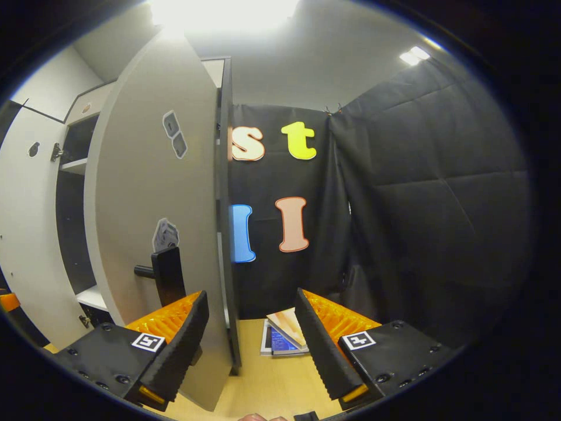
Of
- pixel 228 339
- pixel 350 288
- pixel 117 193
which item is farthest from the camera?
pixel 350 288

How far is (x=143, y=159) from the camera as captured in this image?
0.402ft

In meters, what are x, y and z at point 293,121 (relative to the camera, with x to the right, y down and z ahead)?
(0.098, -0.596, 0.996)

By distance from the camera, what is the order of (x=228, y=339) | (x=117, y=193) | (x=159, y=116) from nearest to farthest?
(x=117, y=193) → (x=159, y=116) → (x=228, y=339)

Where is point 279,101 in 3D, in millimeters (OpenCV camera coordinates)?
(22, -784, 996)

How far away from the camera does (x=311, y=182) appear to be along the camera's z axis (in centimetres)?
99.0

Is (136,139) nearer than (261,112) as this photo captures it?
Yes

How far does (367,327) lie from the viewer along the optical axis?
8.1 cm

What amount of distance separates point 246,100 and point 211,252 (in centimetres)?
108.1

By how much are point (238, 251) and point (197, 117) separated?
2.204 ft

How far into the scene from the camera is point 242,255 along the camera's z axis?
79.3 centimetres

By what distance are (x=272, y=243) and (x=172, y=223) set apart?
74.8 centimetres

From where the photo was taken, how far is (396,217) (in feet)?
2.126

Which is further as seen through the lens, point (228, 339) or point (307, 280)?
point (307, 280)

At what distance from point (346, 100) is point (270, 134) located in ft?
2.099

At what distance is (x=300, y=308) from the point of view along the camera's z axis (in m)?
0.130

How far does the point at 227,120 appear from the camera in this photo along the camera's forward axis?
310 mm

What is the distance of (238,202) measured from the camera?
2.807ft

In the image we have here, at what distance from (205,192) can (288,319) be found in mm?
682

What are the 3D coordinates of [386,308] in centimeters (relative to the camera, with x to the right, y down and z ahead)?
(52.5, 50.4, 65.1)

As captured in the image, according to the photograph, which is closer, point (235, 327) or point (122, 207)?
point (122, 207)

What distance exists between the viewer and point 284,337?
1.806 ft

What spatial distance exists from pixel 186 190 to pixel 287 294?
89.8 centimetres
